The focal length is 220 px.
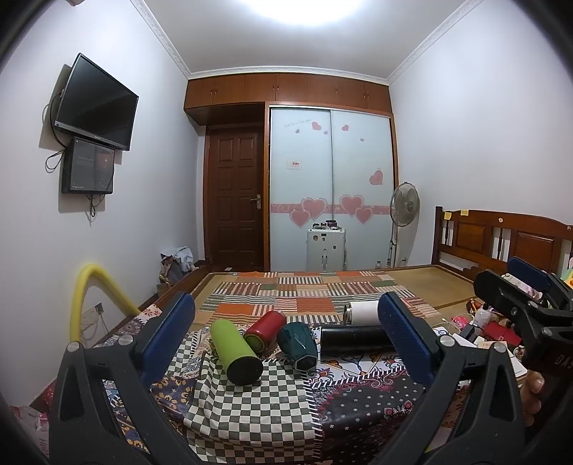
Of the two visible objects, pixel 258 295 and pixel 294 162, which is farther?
pixel 294 162

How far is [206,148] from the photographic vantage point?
2812 mm

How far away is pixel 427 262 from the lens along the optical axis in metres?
1.792

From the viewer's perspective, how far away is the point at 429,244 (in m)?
1.760

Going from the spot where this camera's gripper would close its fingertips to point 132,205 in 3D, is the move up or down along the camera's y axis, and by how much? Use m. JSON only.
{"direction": "up", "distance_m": 0.228}

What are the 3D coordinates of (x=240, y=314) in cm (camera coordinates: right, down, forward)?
(-20.9, 38.1, 93.3)

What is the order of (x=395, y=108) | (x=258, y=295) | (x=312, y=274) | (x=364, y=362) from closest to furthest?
(x=364, y=362)
(x=258, y=295)
(x=312, y=274)
(x=395, y=108)

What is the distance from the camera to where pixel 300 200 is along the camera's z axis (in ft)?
7.726

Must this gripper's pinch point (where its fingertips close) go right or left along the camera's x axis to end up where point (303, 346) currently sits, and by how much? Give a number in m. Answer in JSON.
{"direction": "right", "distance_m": 0.030}

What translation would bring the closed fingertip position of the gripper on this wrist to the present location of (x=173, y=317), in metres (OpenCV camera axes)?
(-0.052, 0.006, -0.043)

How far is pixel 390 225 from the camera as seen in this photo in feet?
7.834

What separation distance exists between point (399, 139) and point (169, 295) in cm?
266.9

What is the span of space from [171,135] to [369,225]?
239.6 centimetres

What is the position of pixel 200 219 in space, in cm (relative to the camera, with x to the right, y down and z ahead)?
(-120.4, -15.4, 291.7)

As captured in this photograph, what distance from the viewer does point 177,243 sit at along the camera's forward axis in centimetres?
224.8

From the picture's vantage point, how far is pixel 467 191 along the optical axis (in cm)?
121.8

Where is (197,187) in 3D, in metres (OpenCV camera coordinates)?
(-1.241, -0.603, 2.859)

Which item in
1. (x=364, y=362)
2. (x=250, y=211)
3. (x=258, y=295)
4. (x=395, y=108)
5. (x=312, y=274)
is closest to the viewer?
(x=364, y=362)

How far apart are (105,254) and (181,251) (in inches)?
36.32

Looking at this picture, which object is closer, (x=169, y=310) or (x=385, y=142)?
(x=169, y=310)

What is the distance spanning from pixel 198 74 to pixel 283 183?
1.800 meters

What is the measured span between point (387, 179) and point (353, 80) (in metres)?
1.322

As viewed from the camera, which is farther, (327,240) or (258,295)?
(327,240)

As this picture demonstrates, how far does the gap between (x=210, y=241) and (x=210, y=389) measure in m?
2.844

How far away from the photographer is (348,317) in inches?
17.41

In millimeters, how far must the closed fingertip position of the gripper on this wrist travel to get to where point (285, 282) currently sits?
1277

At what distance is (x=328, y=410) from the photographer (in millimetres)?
239
